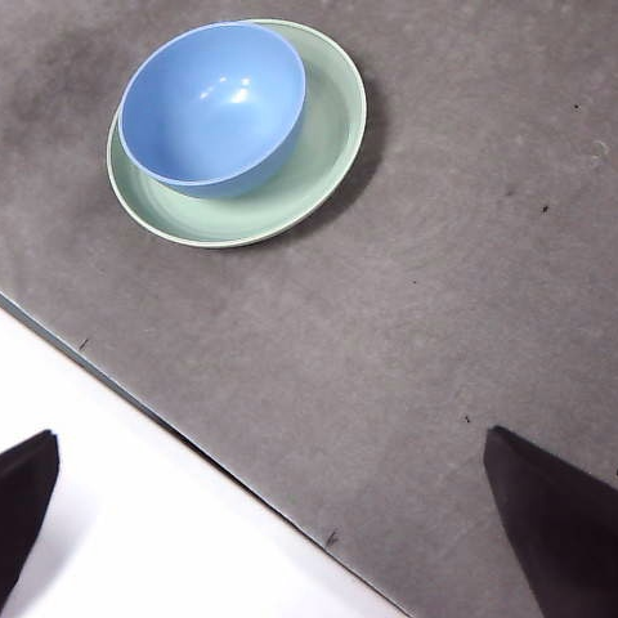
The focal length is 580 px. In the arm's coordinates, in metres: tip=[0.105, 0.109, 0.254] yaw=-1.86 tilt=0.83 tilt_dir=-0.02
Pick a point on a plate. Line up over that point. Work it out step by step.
Plate: at (256, 215)
Spot straight below the gripper: (386, 526)
Gap right in the picture: about -0.077 m
Gap up in the picture: about 0.212 m
Picture right, in the arm's axes = (cos(yaw), sin(yaw)) = (cos(-1.86), sin(-1.86)) = (-0.285, -0.958)
Picture up, in the arm's axes = (-sin(yaw), cos(yaw)) = (0.958, -0.285)
Move = gap right * picture right + gap up * picture up = -0.077 * (-0.285, -0.958) + 0.212 * (0.958, -0.285) = (0.225, 0.013) m
Goal = tip + move = (0.105, 0.109) + (0.225, 0.013) = (0.330, 0.122) m
Distance to move = sqrt(0.225^2 + 0.013^2) = 0.225 m
Lined up before moving (within 0.02 m)? 0.225 >= 0.02, so no
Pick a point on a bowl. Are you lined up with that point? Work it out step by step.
Bowl: at (214, 103)
Spot straight below the gripper: (386, 526)
Gap right in the picture: about -0.109 m
Gap up in the picture: about 0.309 m
Picture right, in the arm's axes = (cos(yaw), sin(yaw)) = (cos(-1.86), sin(-1.86)) = (-0.285, -0.958)
Picture up, in the arm's axes = (-sin(yaw), cos(yaw)) = (0.958, -0.285)
Move = gap right * picture right + gap up * picture up = -0.109 * (-0.285, -0.958) + 0.309 * (0.958, -0.285) = (0.327, 0.016) m
Goal = tip + move = (0.105, 0.109) + (0.327, 0.016) = (0.432, 0.125) m
Distance to move = sqrt(0.327^2 + 0.016^2) = 0.327 m
Lined up (within 0.02 m)? 0.327 >= 0.02, so no
